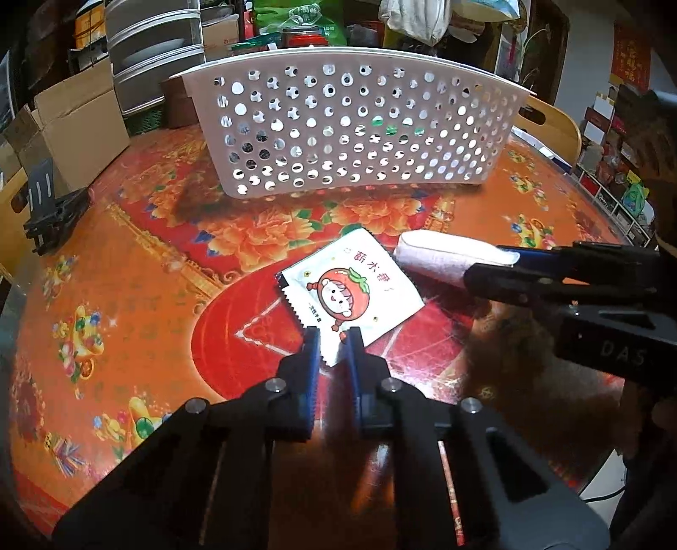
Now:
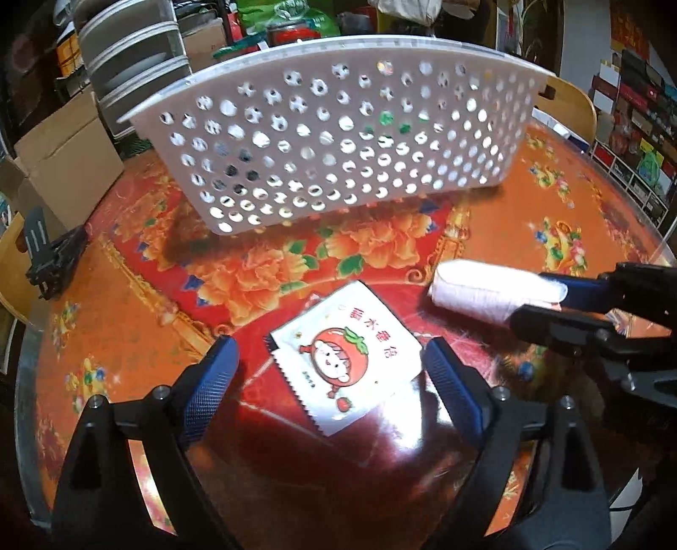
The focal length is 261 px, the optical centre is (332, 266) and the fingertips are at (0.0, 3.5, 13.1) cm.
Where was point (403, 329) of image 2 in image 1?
[401, 273]
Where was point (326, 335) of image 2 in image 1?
[332, 274]
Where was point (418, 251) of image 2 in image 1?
[410, 225]
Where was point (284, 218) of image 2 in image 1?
[296, 188]
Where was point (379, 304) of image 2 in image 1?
[381, 249]
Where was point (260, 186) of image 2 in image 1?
[282, 154]
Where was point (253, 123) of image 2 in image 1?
[291, 98]
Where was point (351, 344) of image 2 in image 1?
[355, 283]
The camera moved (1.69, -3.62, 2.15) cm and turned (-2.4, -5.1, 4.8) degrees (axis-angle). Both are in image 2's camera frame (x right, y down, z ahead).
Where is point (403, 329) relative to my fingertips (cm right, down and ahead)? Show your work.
Same point in image 1: (401, 273)
Lens distortion: small
Without the rotation = (401, 273) rotated by (2.4, 5.1, -4.8) degrees = (426, 255)
Shift in y = 255 - 329 = -74 px
Pixels from centre = 255 - 266 = -11 px
Depth = (focal length * move down - pixels from centre * move ahead) / shift = (261 * (-3.62) - (-11) * 2.15) / (-74) = (-944.82 - (-23.65)) / (-74) = -921.17 / (-74) = 12.4 cm
Right of the camera: about 3.5 cm
Down from the camera: about 3.1 cm
Offset = (right, down, depth) - fingertips = (3.5, 3.1, 12.4) - (0.0, 3.5, 13.1) = (3.5, -0.4, -0.7) cm
If I closed now, would that point be between the fingertips? maybe
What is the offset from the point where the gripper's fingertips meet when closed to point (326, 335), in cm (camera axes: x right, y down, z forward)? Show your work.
Same point in image 1: (332, 274)
Lens distortion: small
Without the rotation = (332, 274) rotated by (2.4, 5.1, -4.8) degrees = (355, 262)
Shift in y = 262 - 335 = -73 px
Pixels from centre = 262 - 266 = -4 px
Depth = (focal length * move down - pixels from centre * move ahead) / shift = (261 * (-3.62) - (-4) * 2.15) / (-73) = (-944.82 - (-8.6)) / (-73) = -936.22 / (-73) = 12.8 cm
Right of the camera = (x - centre x) * depth / focal length = (326 - 332) * 12.8 / 261 = -0.3 cm
Down from the camera = (y - centre y) * depth / focal length = (335 - 266) * 12.8 / 261 = 3.4 cm
Offset = (right, down, depth) - fingertips = (-0.3, 3.4, 12.8) - (0.0, 3.5, 13.1) = (-0.3, -0.1, -0.3) cm
If I closed now, would that point be between the fingertips? yes
